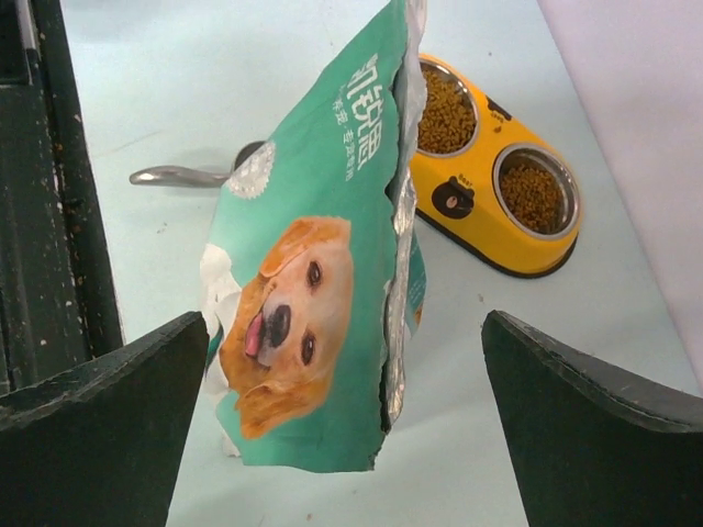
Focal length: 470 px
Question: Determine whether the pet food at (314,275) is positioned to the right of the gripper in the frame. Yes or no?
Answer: no

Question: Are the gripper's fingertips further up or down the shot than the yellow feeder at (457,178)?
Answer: The gripper's fingertips are further down in the shot.

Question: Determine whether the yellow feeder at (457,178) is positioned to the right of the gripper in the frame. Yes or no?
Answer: yes

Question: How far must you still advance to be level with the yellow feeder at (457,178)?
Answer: Around 353 millimeters to go.

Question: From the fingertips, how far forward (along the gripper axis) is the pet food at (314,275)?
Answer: It's 58 millimeters.

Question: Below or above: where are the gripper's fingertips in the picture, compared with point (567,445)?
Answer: The gripper's fingertips appear above point (567,445) in the picture.

